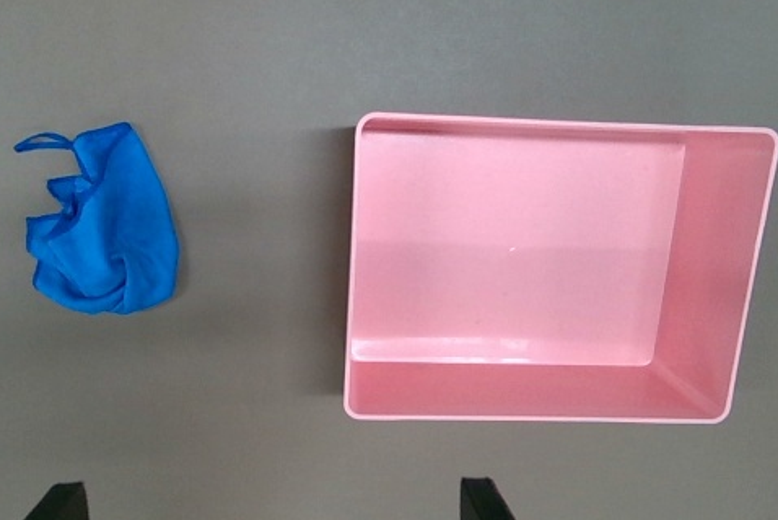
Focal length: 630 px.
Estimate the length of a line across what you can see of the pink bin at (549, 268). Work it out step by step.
True size ≈ 33.0 cm
Edges: (350, 265), (751, 281)
Apparent size = √((751 - 350)² + (281 - 265)²) = 401 px
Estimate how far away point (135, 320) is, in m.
0.593
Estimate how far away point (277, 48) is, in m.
0.543
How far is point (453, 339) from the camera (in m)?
0.603
